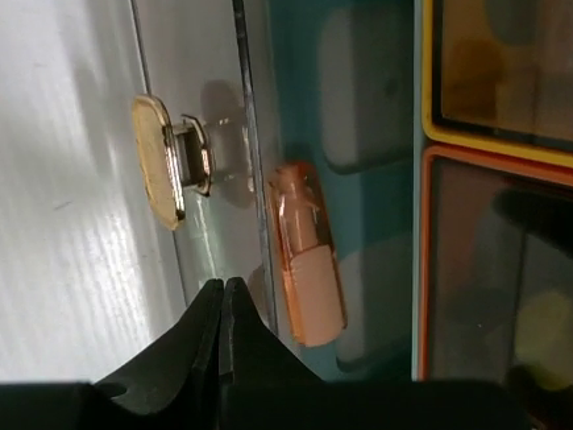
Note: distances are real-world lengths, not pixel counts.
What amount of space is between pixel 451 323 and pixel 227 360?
0.092 metres

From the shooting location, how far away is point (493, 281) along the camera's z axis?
0.455 feet

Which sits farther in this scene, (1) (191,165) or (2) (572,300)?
(1) (191,165)

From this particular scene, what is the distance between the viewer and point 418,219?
0.509 feet

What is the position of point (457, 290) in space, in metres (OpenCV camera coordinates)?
(0.048, 0.021, 0.151)

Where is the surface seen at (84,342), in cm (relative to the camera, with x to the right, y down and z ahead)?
(-7.8, 5.0, 19.6)

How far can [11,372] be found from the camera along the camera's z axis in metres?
0.183

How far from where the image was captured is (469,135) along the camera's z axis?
0.436ft

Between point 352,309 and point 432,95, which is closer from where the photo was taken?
point 432,95

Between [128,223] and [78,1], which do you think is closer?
[78,1]

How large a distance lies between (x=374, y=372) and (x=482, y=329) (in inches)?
5.86

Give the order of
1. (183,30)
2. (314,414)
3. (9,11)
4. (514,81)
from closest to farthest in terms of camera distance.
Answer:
1. (314,414)
2. (514,81)
3. (9,11)
4. (183,30)

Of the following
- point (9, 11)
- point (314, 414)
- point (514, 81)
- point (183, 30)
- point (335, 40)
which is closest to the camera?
point (314, 414)

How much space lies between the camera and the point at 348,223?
247 mm

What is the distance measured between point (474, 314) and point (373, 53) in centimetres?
12.7

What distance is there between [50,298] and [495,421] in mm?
182

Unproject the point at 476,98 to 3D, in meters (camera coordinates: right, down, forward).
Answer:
(0.046, -0.028, 0.130)

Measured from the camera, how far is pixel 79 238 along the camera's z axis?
0.603 ft

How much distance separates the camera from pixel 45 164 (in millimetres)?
171

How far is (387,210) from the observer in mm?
258

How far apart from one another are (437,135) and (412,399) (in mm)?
117

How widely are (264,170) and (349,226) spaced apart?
2.36 inches

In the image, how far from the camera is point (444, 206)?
14.7 cm
